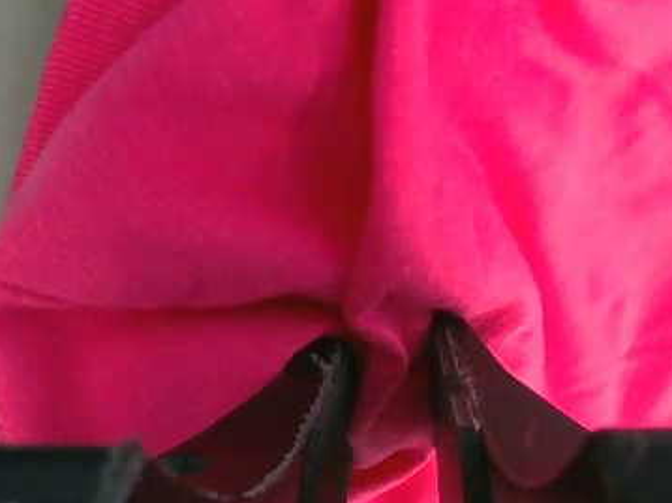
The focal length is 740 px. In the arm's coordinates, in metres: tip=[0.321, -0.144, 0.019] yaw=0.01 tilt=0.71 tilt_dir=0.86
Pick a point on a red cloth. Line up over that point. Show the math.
Red cloth: at (522, 59)
Going straight down, the gripper lands at: (389, 323)
Error right in the picture ~ 0.027 m
Error up in the picture ~ 0.053 m
Picture right, in the arm's axes = (cos(yaw), sin(yaw)) = (cos(0.01), sin(0.01)) = (1.000, 0.010)
Picture up, in the arm's axes = (-sin(yaw), cos(yaw)) = (-0.010, 1.000)
Move = error right * picture right + error up * picture up = 0.027 * (1.000, 0.010) + 0.053 * (-0.010, 1.000) = (0.026, 0.053) m
New position = tip + move = (0.321, -0.144) + (0.026, 0.053) = (0.347, -0.091) m
Distance to move = sqrt(0.026**2 + 0.053**2) = 0.059 m
Lined up to begin with (within 0.02 m)? 0.059 >= 0.02, so no
